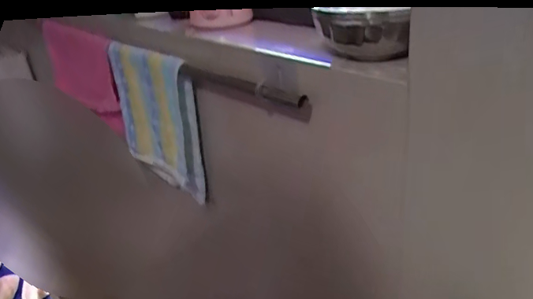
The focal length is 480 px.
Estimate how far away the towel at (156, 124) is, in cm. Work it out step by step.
Edge pixels: (111, 42), (203, 204)
Real size ≈ 32.9 cm
Apparent size = √((203 - 111)² + (204 - 42)²) = 186 px
Depth = focal length × real size / apparent size = 480 × 32.9 / 186 = 84.9 cm
